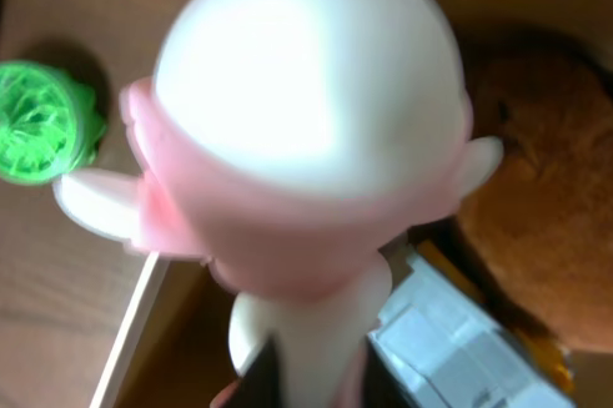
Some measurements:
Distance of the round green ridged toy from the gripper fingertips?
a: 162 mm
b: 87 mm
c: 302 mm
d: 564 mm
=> a
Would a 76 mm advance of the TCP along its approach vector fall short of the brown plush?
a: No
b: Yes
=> a
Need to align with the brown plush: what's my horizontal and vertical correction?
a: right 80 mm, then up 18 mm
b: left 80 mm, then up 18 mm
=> a
